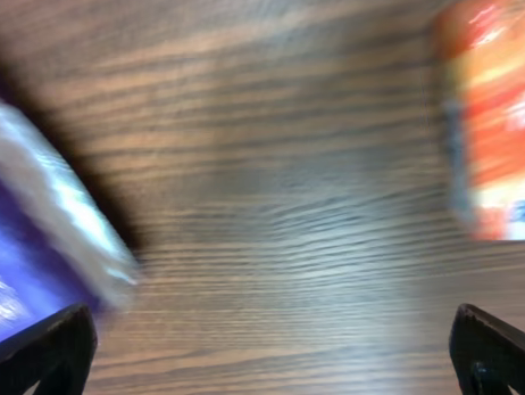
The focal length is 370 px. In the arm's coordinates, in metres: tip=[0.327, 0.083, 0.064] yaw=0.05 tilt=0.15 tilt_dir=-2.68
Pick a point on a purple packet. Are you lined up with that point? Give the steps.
Purple packet: pixel (19, 253)
Going straight down, the gripper lands at: (294, 193)
Gap right in the image ≈ -0.111 m
Gap up in the image ≈ -0.019 m
Image right, in the arm's axes = (cos(yaw), sin(yaw)) = (cos(0.05), sin(0.05)) = (0.999, 0.050)
Image up, in the arm's axes = (-sin(yaw), cos(yaw)) = (-0.050, 0.999)
Move = gap right × image right + gap up × image up = -0.111 × (0.999, 0.050) + (-0.019) × (-0.050, 0.999) = (-0.110, -0.025) m
New position = tip + move = (0.327, 0.083) + (-0.110, -0.025) = (0.217, 0.058) m
Length of the move = √((-0.110)² + (-0.025)²) = 0.113 m
Lined up (within 0.02 m)? 0.113 ≥ 0.02, so no
